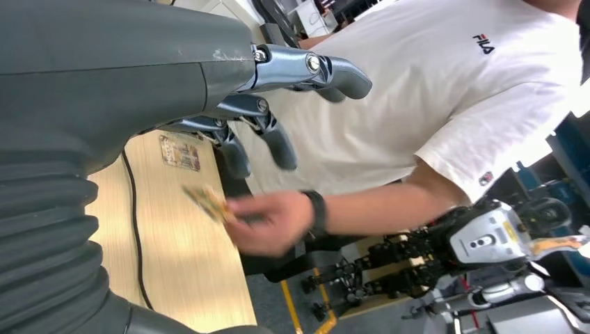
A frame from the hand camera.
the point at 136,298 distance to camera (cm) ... 36.7
